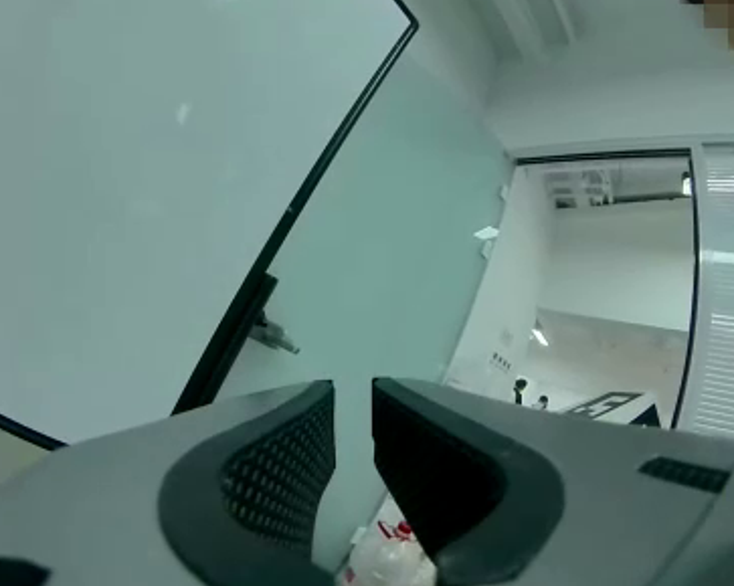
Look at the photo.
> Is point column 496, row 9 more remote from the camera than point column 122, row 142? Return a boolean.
True
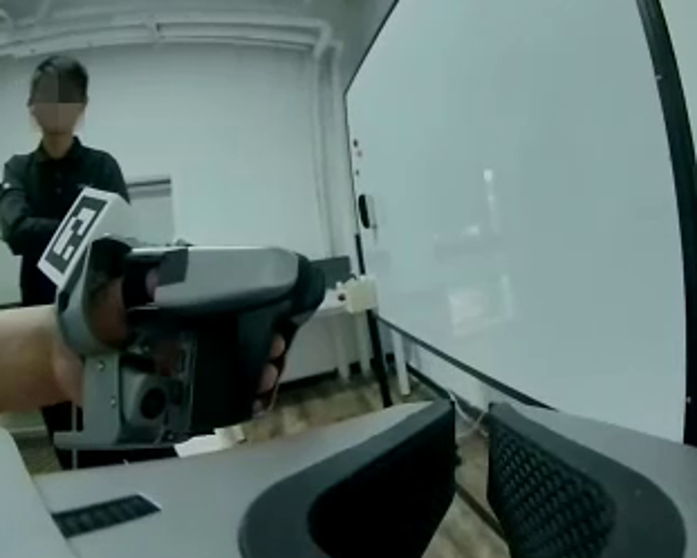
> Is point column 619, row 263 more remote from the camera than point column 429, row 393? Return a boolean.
False
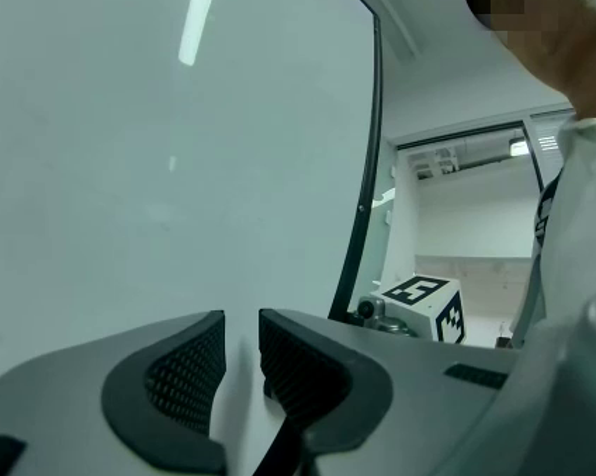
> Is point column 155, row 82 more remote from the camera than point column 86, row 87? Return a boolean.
True
